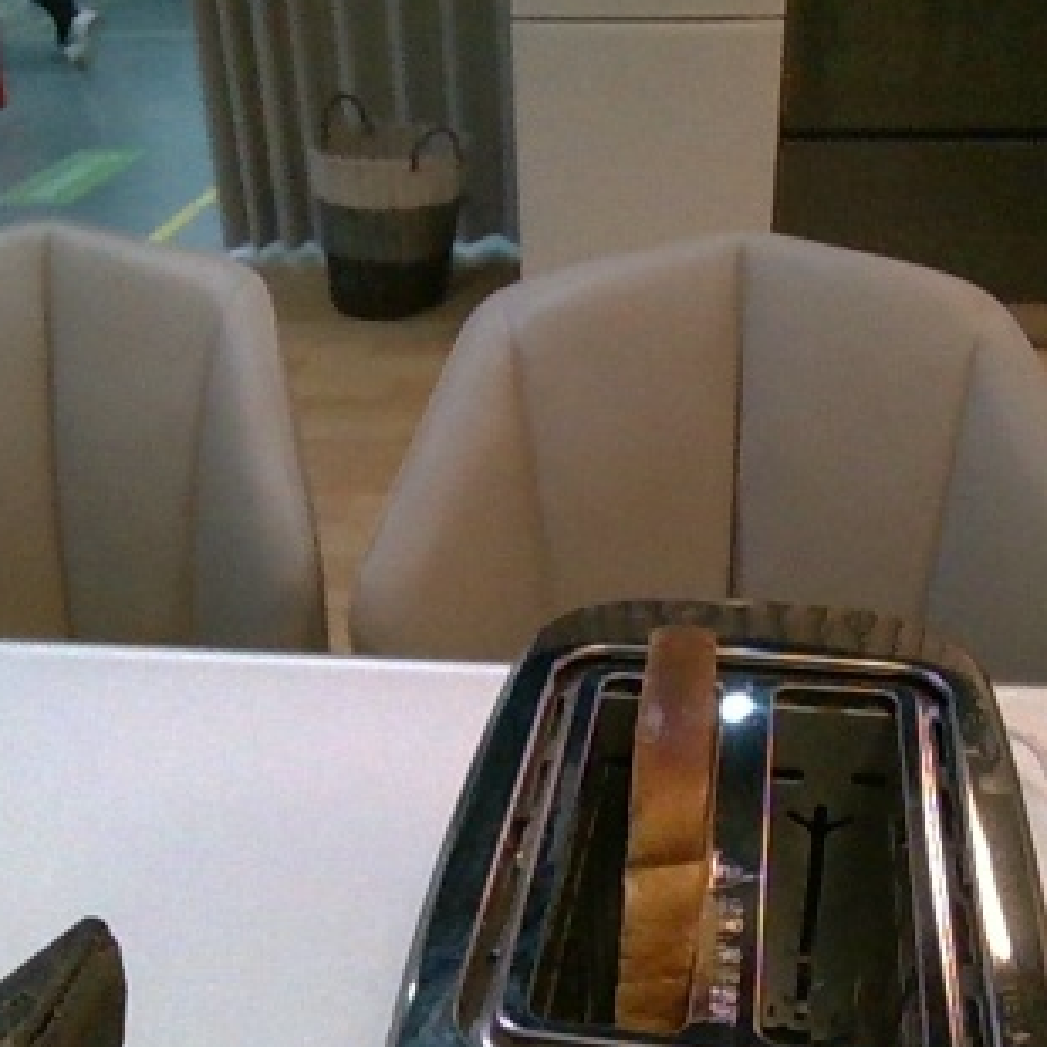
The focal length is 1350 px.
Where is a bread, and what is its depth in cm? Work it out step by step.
Location: (673, 741)
Endpoints: (631, 826), (711, 832)
Size in the image = sqrt((711 - 631)**2 + (832 - 826)**2) = 80 px
Actual size ~ 1.9 cm
Depth = focal length * actual size / size in the image = 1350 * 1.9 / 80 = 32.1 cm
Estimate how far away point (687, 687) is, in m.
0.347
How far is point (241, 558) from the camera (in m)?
0.900
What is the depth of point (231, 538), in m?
0.908
